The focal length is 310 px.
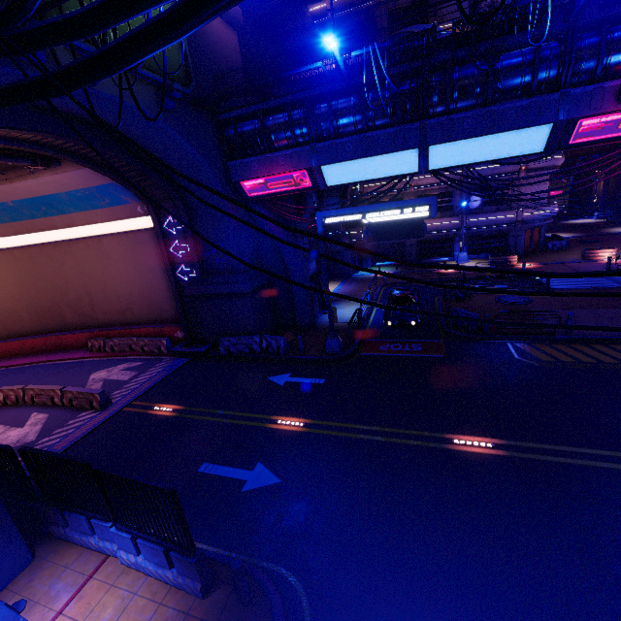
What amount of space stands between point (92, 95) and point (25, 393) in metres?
14.8

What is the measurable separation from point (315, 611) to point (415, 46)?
17.2m

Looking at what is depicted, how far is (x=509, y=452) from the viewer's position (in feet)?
30.4

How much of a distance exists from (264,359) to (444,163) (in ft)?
43.7

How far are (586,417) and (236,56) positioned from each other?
23807 mm

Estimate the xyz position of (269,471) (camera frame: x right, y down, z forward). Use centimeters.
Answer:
(-130, 507, 981)

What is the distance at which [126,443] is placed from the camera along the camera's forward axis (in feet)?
39.4

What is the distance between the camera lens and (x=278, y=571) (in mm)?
7043

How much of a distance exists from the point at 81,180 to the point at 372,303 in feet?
67.3

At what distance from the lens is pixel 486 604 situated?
236 inches

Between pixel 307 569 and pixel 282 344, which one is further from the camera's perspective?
pixel 282 344

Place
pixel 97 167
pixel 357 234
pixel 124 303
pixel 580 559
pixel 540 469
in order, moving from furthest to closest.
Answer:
pixel 357 234 > pixel 124 303 > pixel 97 167 > pixel 540 469 > pixel 580 559

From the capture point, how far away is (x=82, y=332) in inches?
882

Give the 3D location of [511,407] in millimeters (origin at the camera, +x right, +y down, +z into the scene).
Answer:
(7214, 3459, 11125)

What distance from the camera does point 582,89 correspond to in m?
11.5

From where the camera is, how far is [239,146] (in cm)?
1612

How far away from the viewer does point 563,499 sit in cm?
774

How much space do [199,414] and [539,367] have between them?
14625 mm

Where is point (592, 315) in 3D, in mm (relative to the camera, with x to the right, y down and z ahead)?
(15206, 288, 16750)

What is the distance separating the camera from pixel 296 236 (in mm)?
20844

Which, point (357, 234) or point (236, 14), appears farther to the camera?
point (357, 234)

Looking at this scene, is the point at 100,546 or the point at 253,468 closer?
the point at 100,546

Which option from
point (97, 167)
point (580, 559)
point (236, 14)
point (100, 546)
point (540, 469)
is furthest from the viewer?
point (236, 14)
